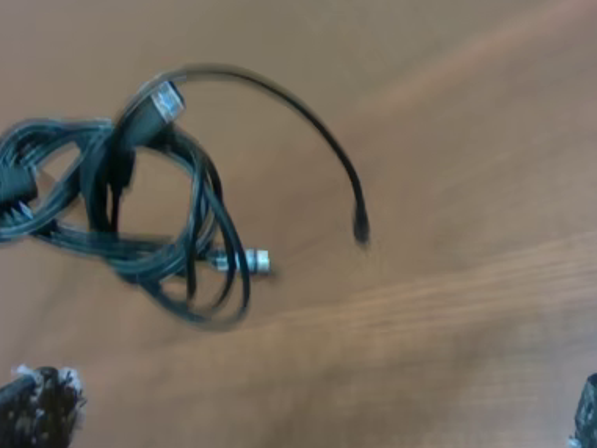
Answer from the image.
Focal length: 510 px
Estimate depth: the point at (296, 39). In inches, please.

Around 28.3 inches.

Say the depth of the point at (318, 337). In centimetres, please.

Maybe 49.4 centimetres.

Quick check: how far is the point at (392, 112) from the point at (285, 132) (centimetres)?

Roughly 23.0 centimetres.

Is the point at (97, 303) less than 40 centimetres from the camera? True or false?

False

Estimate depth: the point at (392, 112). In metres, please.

Somewhere near 0.671 metres.

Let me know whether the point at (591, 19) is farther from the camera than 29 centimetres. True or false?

True

